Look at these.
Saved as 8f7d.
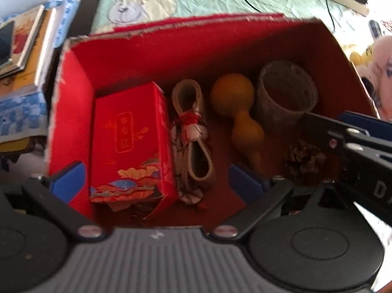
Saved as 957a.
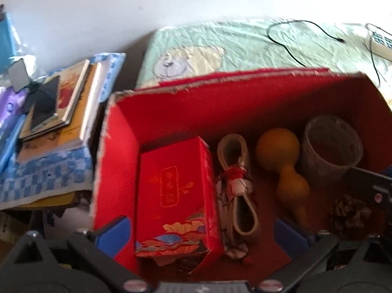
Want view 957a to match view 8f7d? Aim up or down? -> down
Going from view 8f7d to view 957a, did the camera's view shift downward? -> no
